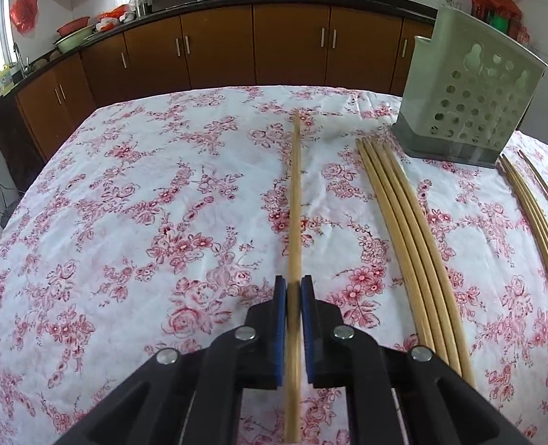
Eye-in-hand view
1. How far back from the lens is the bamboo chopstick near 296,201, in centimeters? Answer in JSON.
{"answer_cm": 15.6}
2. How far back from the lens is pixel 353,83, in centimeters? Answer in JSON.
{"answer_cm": 113.3}
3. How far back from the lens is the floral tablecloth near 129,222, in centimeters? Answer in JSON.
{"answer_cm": 15.5}
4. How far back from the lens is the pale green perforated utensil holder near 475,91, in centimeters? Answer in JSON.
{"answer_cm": 13.3}
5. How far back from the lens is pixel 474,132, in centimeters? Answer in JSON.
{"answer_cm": 16.5}
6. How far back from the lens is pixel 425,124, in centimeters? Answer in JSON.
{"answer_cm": 17.1}
